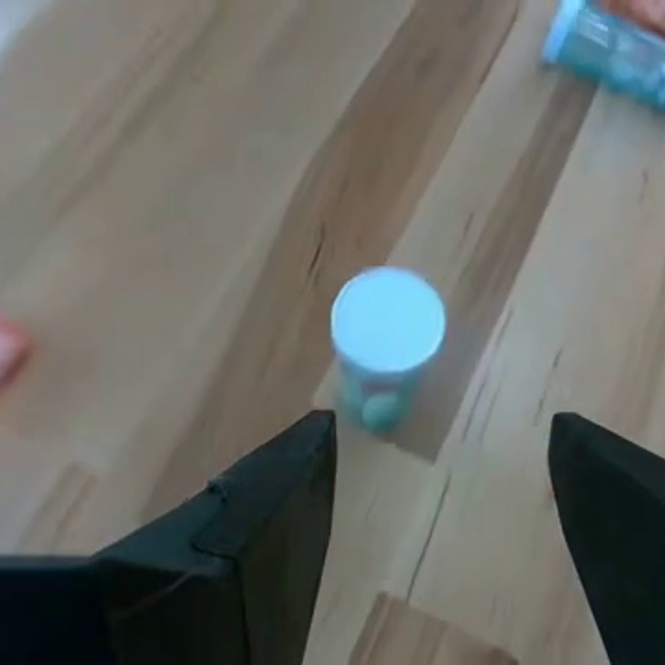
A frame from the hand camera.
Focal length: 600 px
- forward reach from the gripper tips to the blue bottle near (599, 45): 170 millimeters.
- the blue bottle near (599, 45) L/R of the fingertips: Right.
